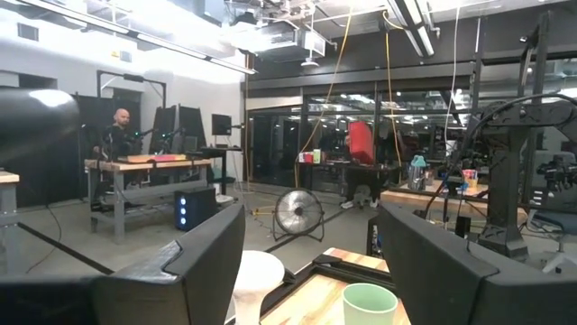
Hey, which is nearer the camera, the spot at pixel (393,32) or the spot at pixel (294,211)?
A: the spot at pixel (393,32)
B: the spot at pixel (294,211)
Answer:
B
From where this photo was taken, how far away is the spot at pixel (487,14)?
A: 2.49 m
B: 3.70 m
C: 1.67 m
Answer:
B
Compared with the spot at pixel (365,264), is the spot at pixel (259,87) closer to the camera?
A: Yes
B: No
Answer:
B
